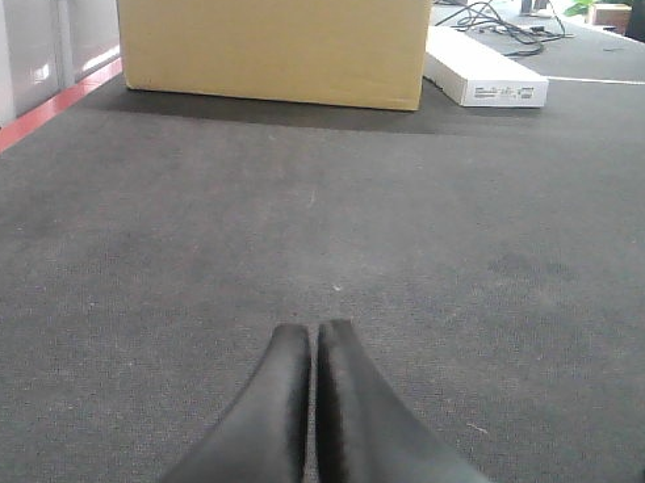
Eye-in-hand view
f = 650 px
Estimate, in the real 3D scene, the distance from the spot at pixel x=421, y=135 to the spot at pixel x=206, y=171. roughly 316 mm
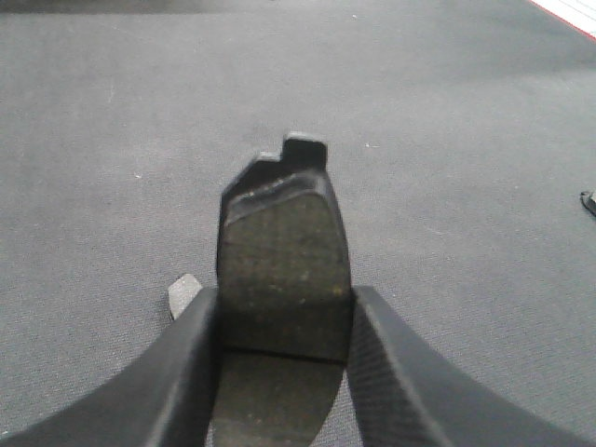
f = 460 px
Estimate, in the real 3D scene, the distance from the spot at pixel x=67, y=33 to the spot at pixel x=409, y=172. roughly 560 mm
